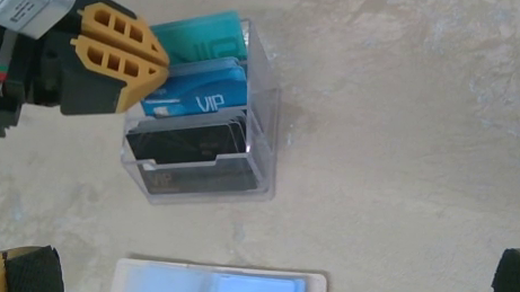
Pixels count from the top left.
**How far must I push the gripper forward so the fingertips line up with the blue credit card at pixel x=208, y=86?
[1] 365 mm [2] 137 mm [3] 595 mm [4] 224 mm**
[4]

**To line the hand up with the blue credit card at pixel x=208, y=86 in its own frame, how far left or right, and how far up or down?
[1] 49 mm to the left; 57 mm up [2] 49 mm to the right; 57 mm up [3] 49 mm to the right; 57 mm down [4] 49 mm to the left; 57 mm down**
[4]

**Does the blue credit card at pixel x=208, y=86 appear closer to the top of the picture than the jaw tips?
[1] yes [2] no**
[1]

